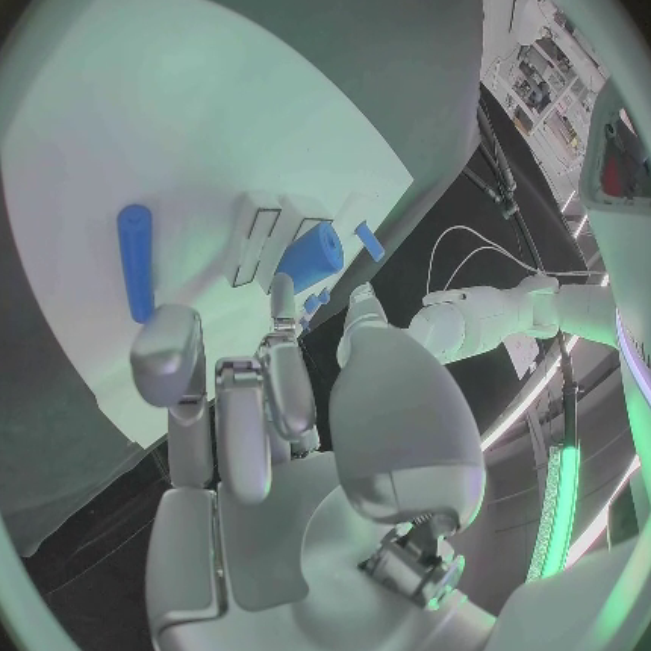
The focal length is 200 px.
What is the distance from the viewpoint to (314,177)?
128 mm

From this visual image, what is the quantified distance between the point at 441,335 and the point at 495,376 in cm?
90.8

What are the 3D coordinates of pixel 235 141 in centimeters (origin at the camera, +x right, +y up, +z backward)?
(-4.0, 6.7, -7.3)

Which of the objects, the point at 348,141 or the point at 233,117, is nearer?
the point at 233,117

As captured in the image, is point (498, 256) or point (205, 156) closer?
point (205, 156)

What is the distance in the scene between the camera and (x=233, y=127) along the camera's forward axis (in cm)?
6.8

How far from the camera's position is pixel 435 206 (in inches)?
21.78

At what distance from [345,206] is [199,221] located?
13.6 centimetres

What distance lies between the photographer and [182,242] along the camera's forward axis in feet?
0.295

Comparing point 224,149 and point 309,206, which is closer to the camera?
point 224,149

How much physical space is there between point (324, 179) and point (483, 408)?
1.219 m

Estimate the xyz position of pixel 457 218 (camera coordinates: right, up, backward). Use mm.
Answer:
(416, 272, -534)

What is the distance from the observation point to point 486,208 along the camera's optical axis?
486 millimetres

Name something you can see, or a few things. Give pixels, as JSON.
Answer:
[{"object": "board", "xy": [164, 141]}, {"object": "longer blue peg", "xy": [135, 259]}]

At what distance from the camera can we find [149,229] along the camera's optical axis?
6.3cm

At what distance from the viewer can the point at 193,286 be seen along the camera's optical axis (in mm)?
117

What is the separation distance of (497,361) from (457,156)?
0.908 metres

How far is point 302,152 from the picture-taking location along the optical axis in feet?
0.340
